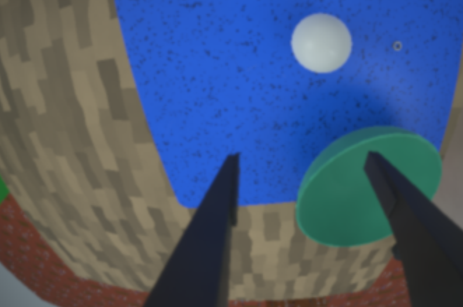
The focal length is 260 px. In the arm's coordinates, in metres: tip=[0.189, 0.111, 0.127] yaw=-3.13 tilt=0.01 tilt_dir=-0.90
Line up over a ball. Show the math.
Ball: at (321, 42)
Where the gripper would land: (278, 63)
Gap right in the image ≈ 0.030 m
Gap up in the image ≈ 0.037 m
Image right, in the arm's axes = (cos(yaw), sin(yaw)) = (cos(-3.13), sin(-3.13)) = (-1.000, -0.012)
Image up, in the arm's axes = (-sin(yaw), cos(yaw)) = (0.012, -1.000)
Move = gap right * image right + gap up * image up = 0.030 * (-1.000, -0.012) + 0.037 * (0.012, -1.000) = (-0.030, -0.037) m
Goal = tip + move = (0.189, 0.111) + (-0.030, -0.037) = (0.159, 0.074) m
Length of the move = sqrt((-0.030)^2 + (-0.037)^2) = 0.048 m
Already lined up (within 0.02 m)? 0.048 >= 0.02, so no
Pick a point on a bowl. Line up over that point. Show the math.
Bowl: at (347, 190)
Where the gripper would land: (278, 63)
Gap right in the image ≈ 0.111 m
Gap up in the image ≈ -0.184 m
Image right, in the arm's axes = (cos(yaw), sin(yaw)) = (cos(-3.13), sin(-3.13)) = (-1.000, -0.012)
Image up, in the arm's axes = (-sin(yaw), cos(yaw)) = (0.012, -1.000)
Move = gap right * image right + gap up * image up = 0.111 * (-1.000, -0.012) + (-0.184) * (0.012, -1.000) = (-0.113, 0.183) m
Goal = tip + move = (0.189, 0.111) + (-0.113, 0.183) = (0.076, 0.294) m
Length of the move = sqrt((-0.113)^2 + 0.183^2) = 0.215 m
Already lined up (within 0.02 m)? 0.215 >= 0.02, so no
